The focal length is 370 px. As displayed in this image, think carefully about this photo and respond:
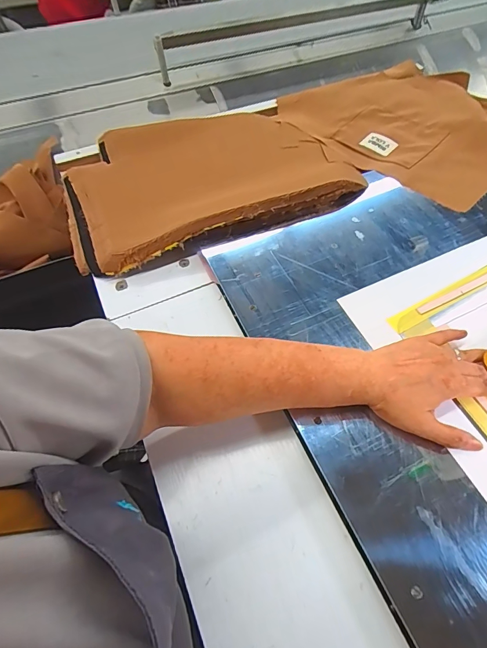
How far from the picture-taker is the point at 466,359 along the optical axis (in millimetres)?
387

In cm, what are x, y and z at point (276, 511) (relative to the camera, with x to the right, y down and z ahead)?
(3.3, 18.1, 35.9)

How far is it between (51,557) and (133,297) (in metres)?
0.338

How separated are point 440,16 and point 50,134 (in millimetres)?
1091

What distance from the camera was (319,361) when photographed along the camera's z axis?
0.353 m

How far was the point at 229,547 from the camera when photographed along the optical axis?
347 millimetres

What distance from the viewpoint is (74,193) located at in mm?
594

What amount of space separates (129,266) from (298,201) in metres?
0.258

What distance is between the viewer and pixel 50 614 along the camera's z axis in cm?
20.5

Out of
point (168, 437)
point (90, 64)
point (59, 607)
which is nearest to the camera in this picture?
point (59, 607)

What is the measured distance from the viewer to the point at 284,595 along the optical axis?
1.054ft

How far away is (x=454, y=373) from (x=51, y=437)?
0.355 metres

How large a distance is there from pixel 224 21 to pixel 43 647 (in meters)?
1.098

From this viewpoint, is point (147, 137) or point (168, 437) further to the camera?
point (147, 137)

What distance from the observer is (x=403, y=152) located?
63.0 centimetres

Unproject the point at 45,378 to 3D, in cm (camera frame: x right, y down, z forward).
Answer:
(-13.2, 3.6, 25.9)

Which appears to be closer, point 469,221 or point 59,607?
point 59,607

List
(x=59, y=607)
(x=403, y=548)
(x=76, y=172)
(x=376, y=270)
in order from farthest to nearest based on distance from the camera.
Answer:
(x=76, y=172) → (x=376, y=270) → (x=403, y=548) → (x=59, y=607)

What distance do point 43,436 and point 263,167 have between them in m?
0.514

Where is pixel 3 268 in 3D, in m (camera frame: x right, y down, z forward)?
(-0.412, -0.096, 0.672)

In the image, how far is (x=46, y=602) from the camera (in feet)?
0.676

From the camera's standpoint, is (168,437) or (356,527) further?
(168,437)

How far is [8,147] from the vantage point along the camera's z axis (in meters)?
0.779
